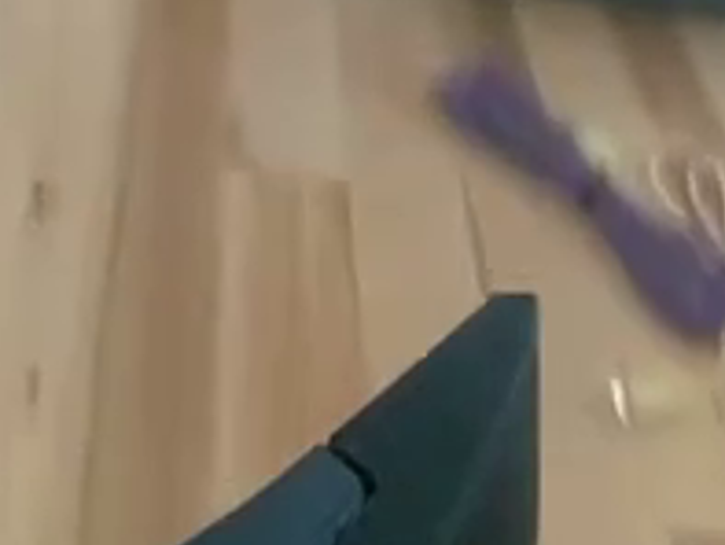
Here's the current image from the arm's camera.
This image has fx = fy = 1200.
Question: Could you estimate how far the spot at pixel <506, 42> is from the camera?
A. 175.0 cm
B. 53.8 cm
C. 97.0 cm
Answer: B

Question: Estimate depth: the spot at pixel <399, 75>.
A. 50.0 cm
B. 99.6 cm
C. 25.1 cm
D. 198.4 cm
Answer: A

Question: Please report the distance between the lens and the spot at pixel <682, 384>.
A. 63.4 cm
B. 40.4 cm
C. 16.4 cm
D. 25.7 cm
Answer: B

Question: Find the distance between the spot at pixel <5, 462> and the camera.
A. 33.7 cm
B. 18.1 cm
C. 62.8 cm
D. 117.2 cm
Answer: A

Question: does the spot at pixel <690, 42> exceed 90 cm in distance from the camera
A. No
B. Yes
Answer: A

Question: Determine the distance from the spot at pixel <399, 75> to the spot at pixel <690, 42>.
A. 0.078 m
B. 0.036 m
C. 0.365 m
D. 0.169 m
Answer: D

